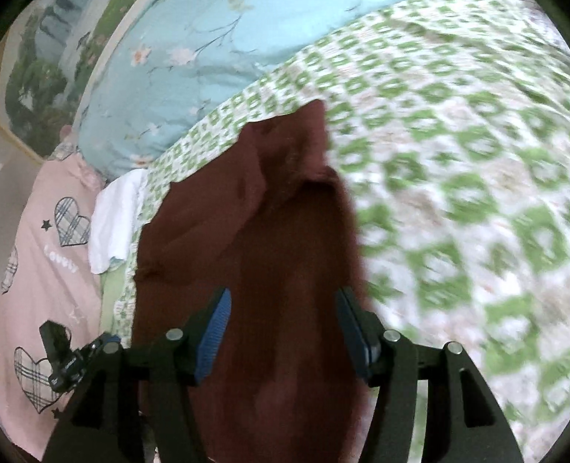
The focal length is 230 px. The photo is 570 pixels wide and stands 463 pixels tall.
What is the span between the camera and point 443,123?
157 mm

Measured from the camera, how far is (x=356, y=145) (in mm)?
219

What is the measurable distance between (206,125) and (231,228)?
0.374 metres

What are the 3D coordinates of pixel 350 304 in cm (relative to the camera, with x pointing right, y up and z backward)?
(2.9, -3.2, -9.5)

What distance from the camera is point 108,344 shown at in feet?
0.200

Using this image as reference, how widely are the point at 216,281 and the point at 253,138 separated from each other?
0.765 feet

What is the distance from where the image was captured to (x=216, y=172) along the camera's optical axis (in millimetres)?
360

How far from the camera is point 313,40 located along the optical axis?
1.171 ft

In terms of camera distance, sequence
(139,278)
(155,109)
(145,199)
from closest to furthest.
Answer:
(139,278) → (155,109) → (145,199)

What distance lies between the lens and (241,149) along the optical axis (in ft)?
1.119

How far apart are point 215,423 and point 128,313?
0.377 m

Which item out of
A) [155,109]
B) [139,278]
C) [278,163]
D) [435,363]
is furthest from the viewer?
[155,109]

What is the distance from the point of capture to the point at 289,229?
22.0 centimetres

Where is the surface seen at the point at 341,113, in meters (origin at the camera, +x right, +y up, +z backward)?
(0.074, 0.155, -0.264)

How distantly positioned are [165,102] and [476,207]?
66.6cm

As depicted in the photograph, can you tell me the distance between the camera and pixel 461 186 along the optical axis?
126mm

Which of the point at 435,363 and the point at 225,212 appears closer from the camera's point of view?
the point at 435,363

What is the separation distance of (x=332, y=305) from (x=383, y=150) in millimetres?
147

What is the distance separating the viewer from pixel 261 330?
186mm

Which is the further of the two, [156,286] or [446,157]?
[156,286]

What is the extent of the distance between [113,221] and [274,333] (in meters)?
0.680

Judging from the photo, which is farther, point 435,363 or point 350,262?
point 350,262

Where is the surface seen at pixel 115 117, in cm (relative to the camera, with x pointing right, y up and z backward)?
(-51.3, 35.0, -48.8)
